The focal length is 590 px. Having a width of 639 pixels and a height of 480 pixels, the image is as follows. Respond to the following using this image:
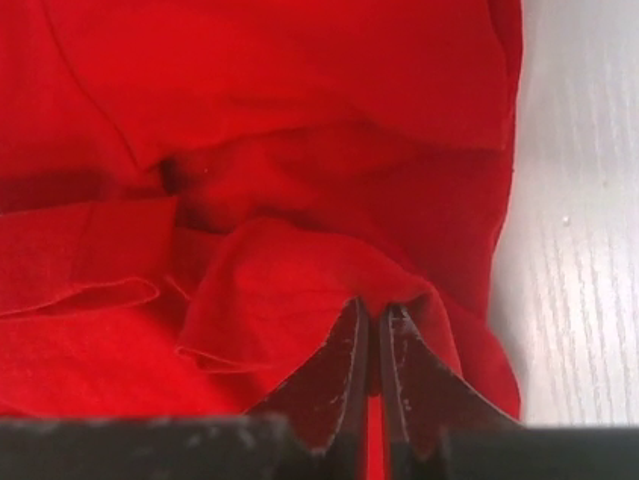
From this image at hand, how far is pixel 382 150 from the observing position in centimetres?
20.5

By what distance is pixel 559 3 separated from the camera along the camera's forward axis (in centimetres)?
17.0

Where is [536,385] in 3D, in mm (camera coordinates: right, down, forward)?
(81, 54, 212)

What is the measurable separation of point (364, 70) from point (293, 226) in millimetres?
61

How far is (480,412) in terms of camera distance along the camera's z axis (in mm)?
79

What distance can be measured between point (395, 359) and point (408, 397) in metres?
0.017

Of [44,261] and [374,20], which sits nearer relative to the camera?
[374,20]

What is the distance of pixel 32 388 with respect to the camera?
0.273 metres

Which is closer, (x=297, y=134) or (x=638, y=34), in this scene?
(x=638, y=34)

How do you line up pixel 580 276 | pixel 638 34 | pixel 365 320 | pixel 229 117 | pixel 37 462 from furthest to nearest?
1. pixel 229 117
2. pixel 580 276
3. pixel 638 34
4. pixel 365 320
5. pixel 37 462

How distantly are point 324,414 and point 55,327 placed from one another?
0.686ft

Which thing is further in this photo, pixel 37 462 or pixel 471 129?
pixel 471 129

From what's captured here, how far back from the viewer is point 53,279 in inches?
8.70

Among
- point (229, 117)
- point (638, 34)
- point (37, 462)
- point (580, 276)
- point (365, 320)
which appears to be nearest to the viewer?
point (37, 462)

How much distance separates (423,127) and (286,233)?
2.39 inches

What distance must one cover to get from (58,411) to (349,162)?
17.5 cm

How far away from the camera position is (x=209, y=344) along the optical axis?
0.217 meters

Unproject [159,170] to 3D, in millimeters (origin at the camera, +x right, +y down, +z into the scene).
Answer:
(-64, -29, 248)

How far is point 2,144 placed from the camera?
267 millimetres

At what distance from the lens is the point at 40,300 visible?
222mm

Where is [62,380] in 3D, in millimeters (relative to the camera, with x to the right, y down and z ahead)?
(-111, 61, 270)

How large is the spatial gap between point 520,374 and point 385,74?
0.391ft

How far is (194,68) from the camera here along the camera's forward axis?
221mm
